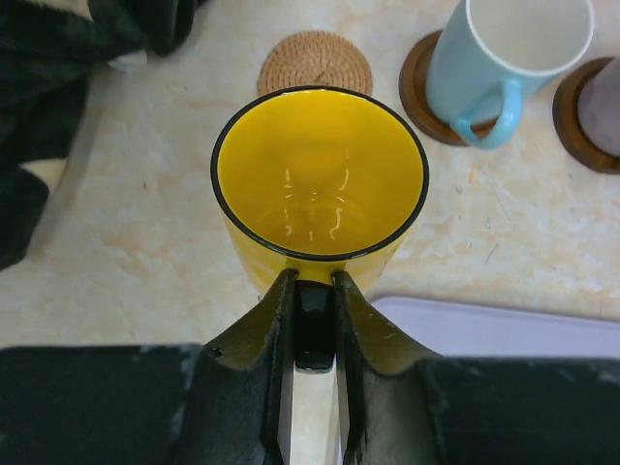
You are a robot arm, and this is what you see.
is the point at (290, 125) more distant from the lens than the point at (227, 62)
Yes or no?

no

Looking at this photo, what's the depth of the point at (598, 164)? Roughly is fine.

around 0.33 metres

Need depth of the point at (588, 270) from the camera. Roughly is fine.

around 0.32 metres

